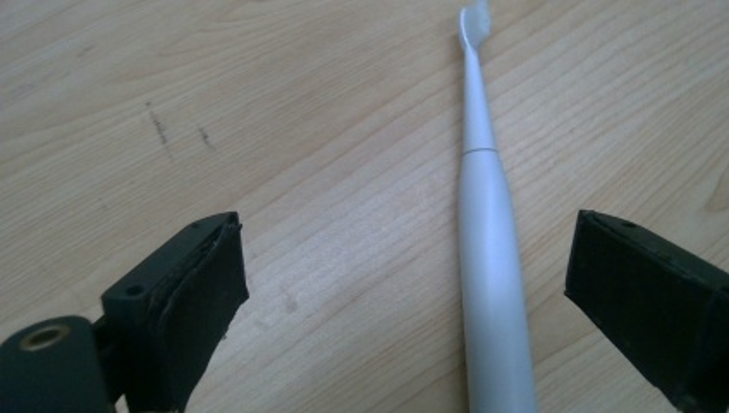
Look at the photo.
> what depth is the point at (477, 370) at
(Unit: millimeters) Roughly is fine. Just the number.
149
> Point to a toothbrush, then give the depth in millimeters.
(485, 233), 158 millimetres
